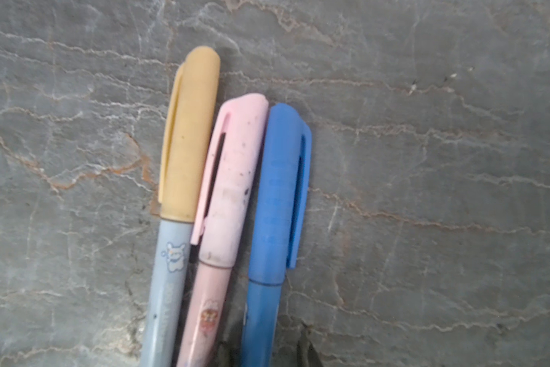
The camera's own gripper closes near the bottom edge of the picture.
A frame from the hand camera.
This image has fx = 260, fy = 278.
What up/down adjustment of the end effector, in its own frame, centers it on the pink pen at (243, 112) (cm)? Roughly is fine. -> Shift 8 centimetres up.
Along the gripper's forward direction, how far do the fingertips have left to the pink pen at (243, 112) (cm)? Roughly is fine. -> 3 centimetres.
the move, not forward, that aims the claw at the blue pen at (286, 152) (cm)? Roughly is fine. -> Right: 1 centimetre, up: 6 centimetres.
